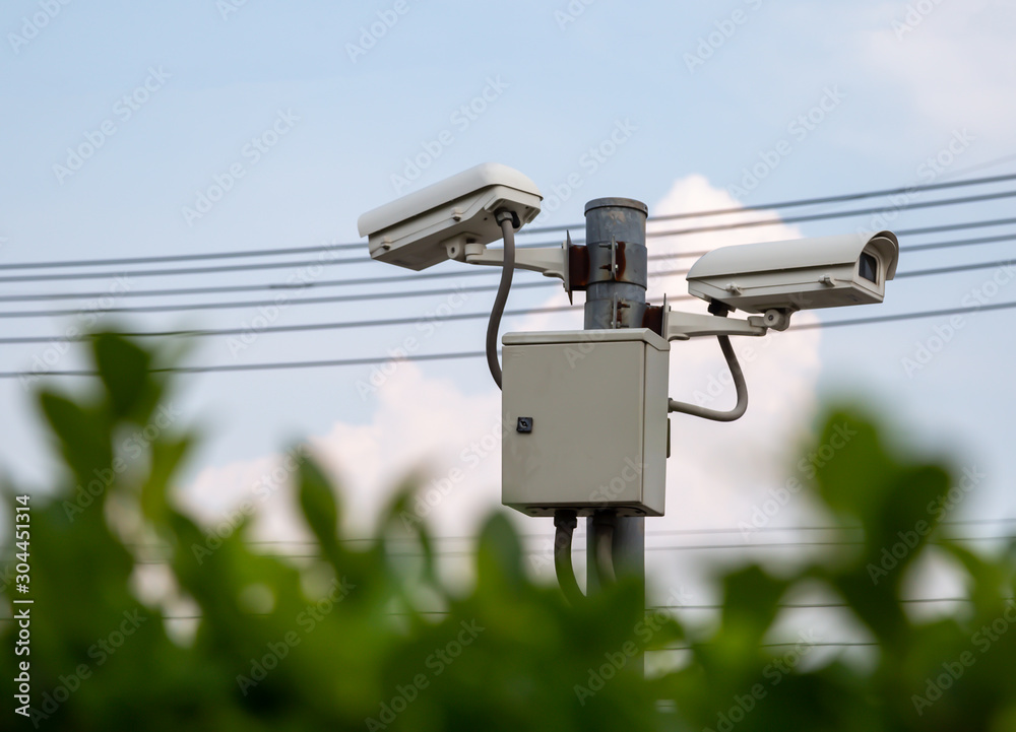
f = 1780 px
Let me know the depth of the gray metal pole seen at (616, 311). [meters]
It's about 3.252 m away.
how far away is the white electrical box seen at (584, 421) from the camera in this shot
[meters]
It's roughly 3.139 m from the lens.
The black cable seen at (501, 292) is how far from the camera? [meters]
I'd estimate 3.245 m.
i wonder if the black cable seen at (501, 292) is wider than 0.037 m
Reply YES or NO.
NO
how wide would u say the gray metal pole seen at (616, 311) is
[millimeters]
Around 95 mm across.
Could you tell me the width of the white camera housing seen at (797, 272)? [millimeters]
Best guess: 129 mm.
